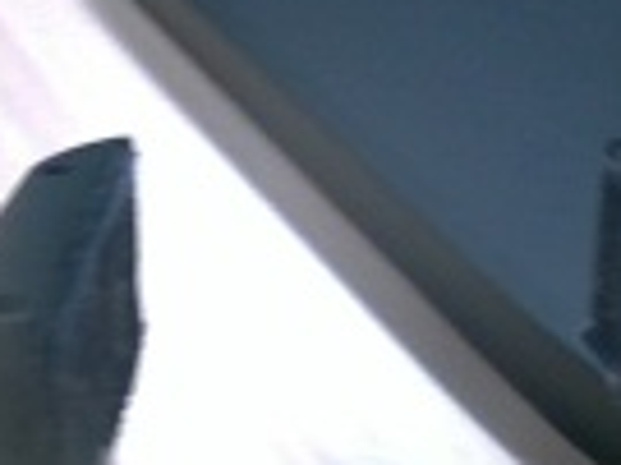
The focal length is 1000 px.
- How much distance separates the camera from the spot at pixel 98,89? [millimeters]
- Depth: 224 mm.
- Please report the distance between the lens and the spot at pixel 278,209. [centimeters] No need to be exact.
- The camera is 20 cm from the spot at pixel 278,209.
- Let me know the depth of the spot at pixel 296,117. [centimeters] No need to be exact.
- Approximately 18 cm.
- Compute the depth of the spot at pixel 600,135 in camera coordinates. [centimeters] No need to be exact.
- The spot at pixel 600,135 sits about 20 cm away.
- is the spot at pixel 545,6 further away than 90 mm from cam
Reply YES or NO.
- YES.
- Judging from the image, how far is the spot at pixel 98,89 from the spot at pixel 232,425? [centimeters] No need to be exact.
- Around 9 cm, point to point.
